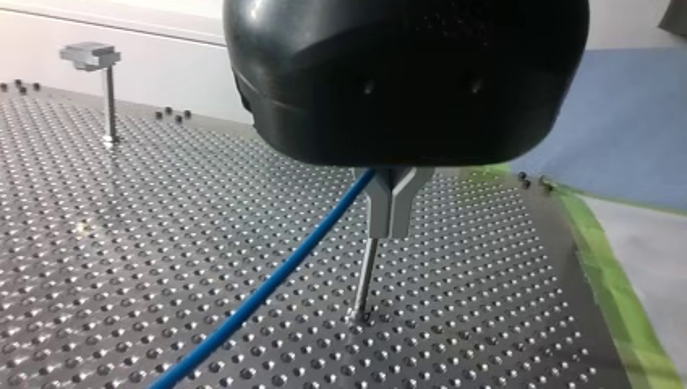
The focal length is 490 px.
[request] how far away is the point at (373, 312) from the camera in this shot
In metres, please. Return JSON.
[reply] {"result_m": 0.38}
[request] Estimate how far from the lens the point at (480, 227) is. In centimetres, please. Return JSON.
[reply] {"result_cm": 54}
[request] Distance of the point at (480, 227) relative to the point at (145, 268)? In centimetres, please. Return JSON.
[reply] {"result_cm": 34}
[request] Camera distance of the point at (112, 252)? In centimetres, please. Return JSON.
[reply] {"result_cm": 40}
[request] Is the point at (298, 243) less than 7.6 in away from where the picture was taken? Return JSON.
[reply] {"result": false}
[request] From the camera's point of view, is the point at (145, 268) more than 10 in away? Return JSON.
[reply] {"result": true}
